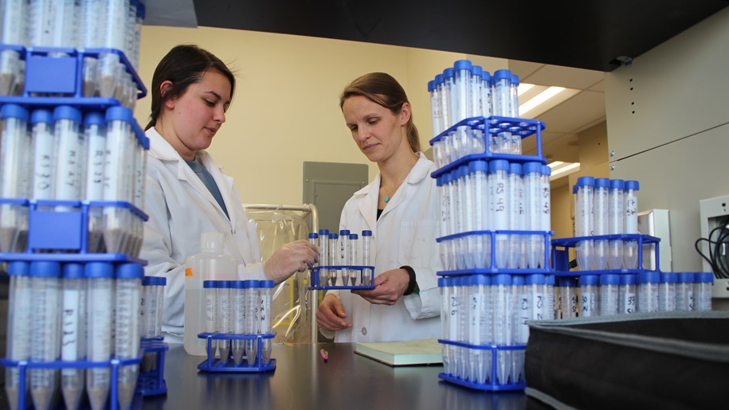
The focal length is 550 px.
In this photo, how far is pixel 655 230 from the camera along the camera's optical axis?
1239 millimetres

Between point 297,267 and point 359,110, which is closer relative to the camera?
point 297,267

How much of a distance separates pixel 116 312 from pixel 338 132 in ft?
13.7

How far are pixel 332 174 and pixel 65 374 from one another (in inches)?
116

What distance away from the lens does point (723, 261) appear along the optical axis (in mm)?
1103

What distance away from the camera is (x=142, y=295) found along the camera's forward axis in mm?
754

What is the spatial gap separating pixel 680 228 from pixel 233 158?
375cm

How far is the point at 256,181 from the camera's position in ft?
14.8

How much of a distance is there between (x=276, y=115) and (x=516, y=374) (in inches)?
162

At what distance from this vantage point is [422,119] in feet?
13.3

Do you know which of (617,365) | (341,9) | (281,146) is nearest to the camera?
(617,365)

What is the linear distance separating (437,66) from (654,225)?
2784mm

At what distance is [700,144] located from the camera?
45.7 inches

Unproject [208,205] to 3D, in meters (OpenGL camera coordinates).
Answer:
(-0.51, 0.00, -1.78)

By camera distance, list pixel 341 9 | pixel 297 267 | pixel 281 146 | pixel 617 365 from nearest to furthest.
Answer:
pixel 617 365, pixel 341 9, pixel 297 267, pixel 281 146

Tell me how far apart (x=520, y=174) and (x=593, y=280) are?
28 cm

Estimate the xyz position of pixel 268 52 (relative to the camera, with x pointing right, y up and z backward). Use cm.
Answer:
(-83, 132, -474)

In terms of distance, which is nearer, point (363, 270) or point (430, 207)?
point (363, 270)

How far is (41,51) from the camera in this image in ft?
1.90

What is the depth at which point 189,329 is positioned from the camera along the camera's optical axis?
1.20m

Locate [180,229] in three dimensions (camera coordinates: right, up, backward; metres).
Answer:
(-0.54, -0.07, -1.61)

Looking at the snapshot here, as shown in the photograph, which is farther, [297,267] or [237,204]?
[237,204]

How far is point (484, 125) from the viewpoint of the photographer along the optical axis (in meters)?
0.80
